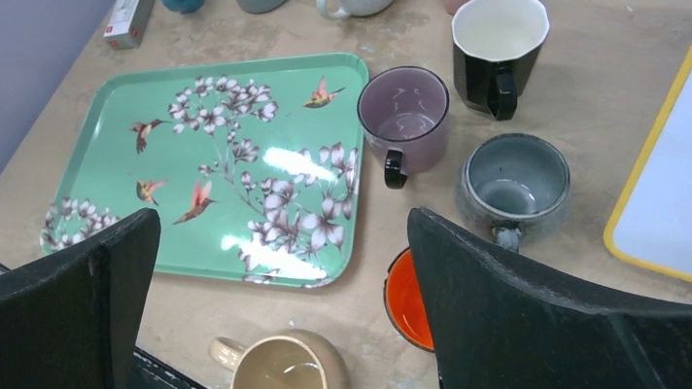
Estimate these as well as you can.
Give the straight-line distance between the cream mug at <290, 368> and the tool tip. (in inches) Answer in JSON.
Answer:
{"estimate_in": 13.0}
Give the straight-line distance between the orange cup at <401, 287> and the tool tip. (in inches) Answer in JSON.
Answer:
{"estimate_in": 10.5}
Give the straight-line distance between the tray at <221, 144> and the tool tip. (in inches) Answer in JSON.
Answer:
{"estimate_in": 17.2}
